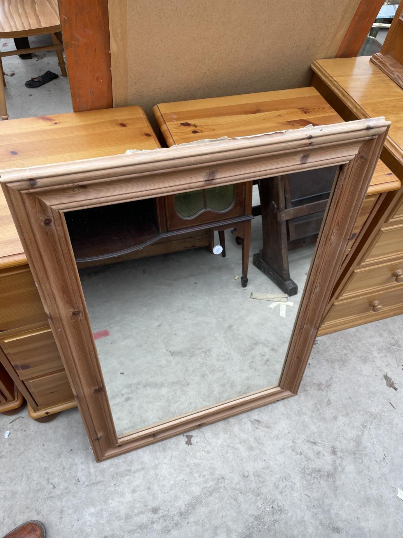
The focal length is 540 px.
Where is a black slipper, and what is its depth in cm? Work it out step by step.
Pixel: (41, 79)
Opposite edges: (26, 85), (58, 74)
Span in the image = sqrt((58 - 26)**2 + (85 - 74)**2) = 34 px
Actual span ~ 21.3 cm
Depth = focal length * actual span / span in the image = 540 * 21.3 / 34 = 338.3 cm
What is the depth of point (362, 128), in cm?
126.6
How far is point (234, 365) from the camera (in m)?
1.941
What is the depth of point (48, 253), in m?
1.248
